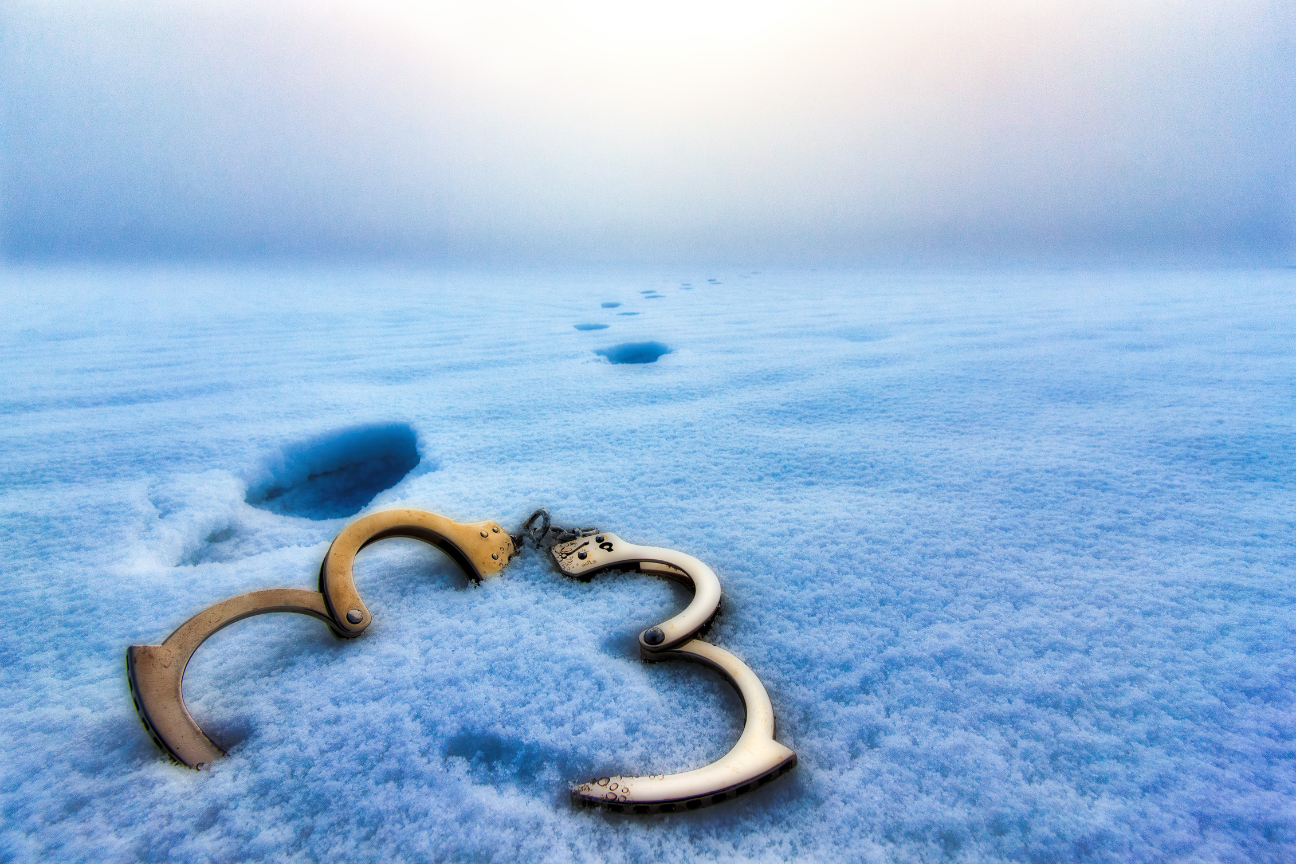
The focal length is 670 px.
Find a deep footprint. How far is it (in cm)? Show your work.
Position in the image: (336, 472)
Opposite edges: (249, 503), (416, 444)
Size in pixels = √((416 − 249)² + (503 − 444)²) = 177 px
True size ≈ 14.0 cm
Depth = focal length × true size ÷ size in pixels = 670 × 14.0 ÷ 177 = 53.0 cm
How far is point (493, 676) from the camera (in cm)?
29.4
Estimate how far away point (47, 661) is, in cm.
30.7
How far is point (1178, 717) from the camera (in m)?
0.27
